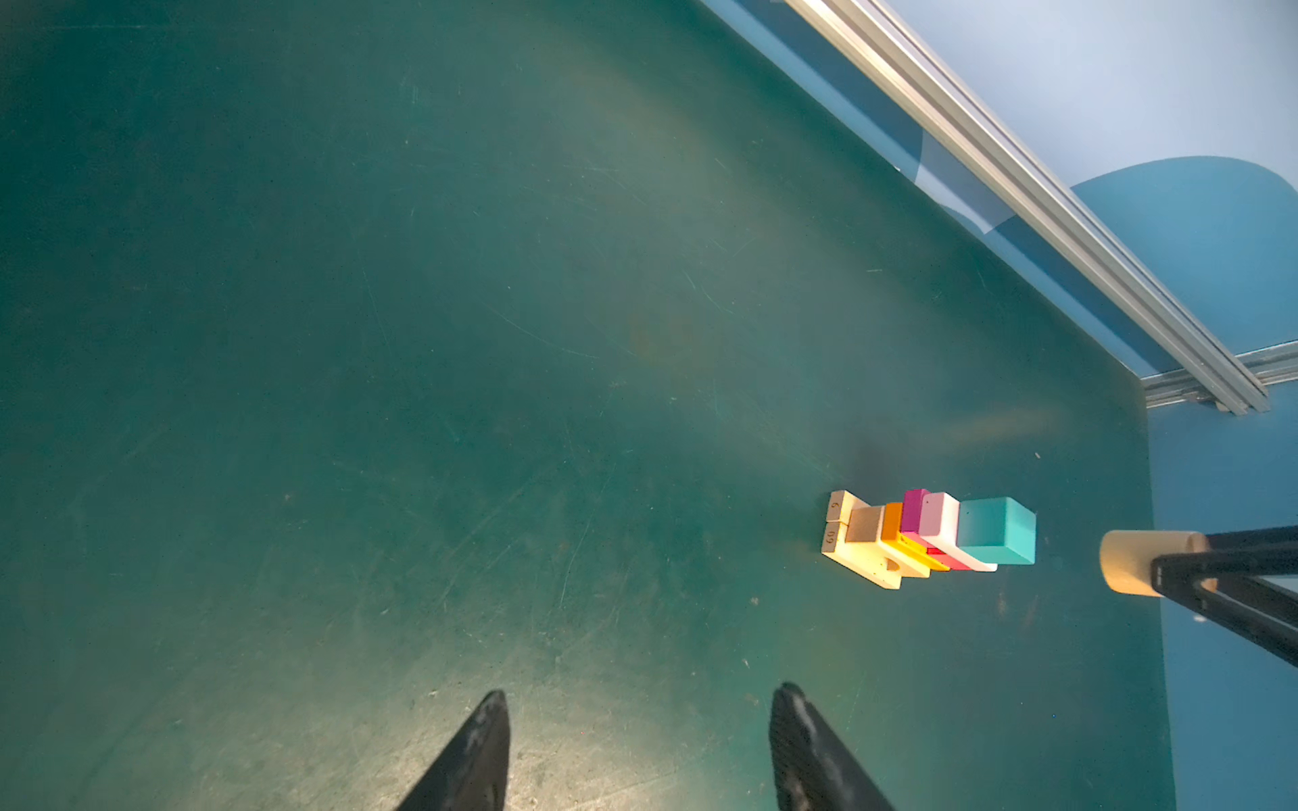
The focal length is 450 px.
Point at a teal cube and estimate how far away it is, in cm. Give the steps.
Pixel: (998, 525)
Endpoints: (995, 563), (997, 498)
Span in pixels = sqrt((997 - 995)**2 + (563 - 498)**2) = 65 px
Real span ~ 3.7 cm
Distance from the camera = focal length * real span / span in pixels = 450 * 3.7 / 65 = 25.6 cm
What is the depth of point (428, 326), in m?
0.26
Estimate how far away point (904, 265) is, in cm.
46.3
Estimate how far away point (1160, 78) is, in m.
0.38
